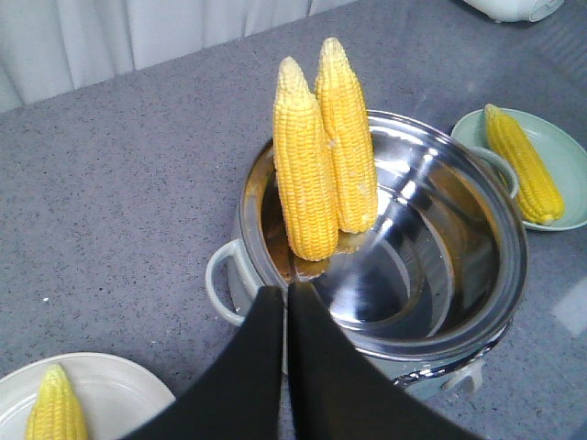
Query: How far from the camera would you say the surface at column 147, row 309 is?
Result: About 43.0 cm.
Query: Which one is less deep in the scene, the surface at column 247, row 277 or the surface at column 573, row 146?
Result: Going with the surface at column 247, row 277.
Query: Guess how far the surface at column 226, row 113 is from the lens.
Result: About 59.7 cm from the camera.
Query: distance the surface at column 229, row 30 and the surface at column 226, row 113
Result: About 16.4 cm apart.
